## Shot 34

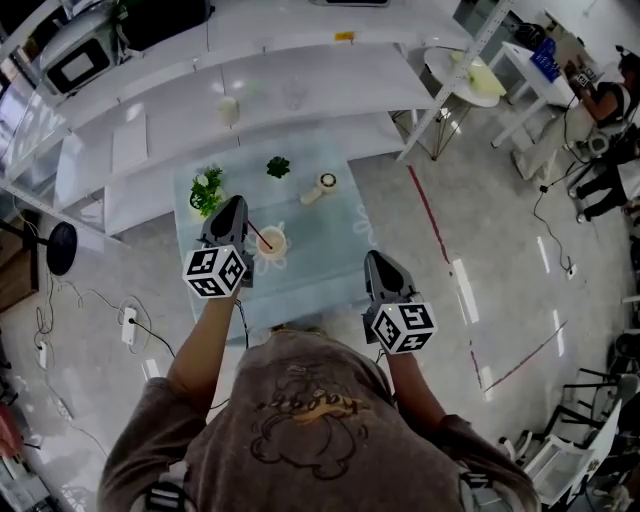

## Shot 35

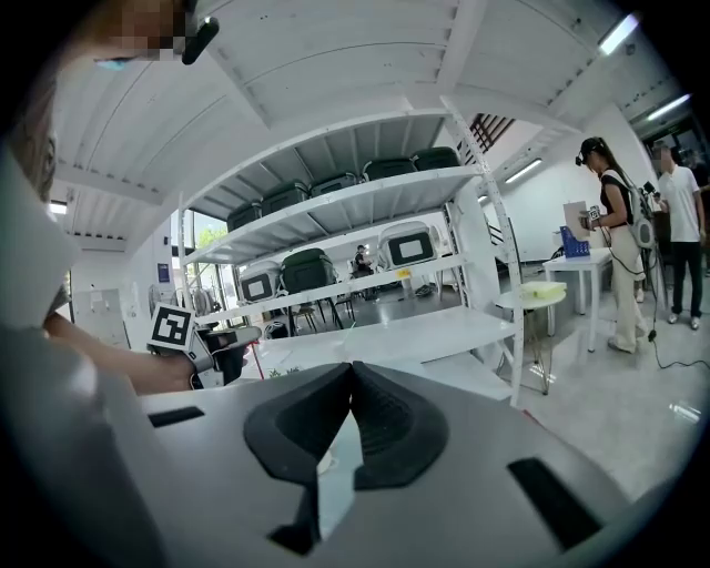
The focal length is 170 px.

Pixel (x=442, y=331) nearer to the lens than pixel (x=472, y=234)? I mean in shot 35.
yes
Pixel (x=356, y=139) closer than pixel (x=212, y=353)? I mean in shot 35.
no
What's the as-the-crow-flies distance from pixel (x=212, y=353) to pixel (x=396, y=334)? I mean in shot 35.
about 98.5 centimetres
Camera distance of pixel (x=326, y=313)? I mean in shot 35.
about 370.8 centimetres
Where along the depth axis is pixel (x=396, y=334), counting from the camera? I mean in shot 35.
about 103.5 centimetres
